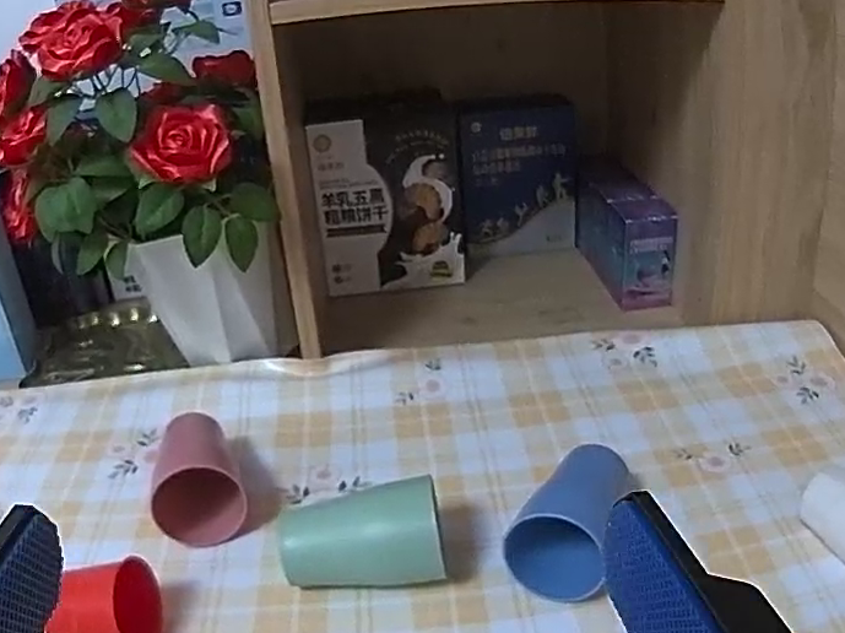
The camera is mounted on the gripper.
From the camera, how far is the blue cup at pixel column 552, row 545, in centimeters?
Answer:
47.8 cm.
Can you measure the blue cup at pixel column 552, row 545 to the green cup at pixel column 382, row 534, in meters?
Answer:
0.120 m.
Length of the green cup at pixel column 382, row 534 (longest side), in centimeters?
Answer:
10.2 cm.
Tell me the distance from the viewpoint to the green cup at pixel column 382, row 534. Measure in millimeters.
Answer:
460 mm.
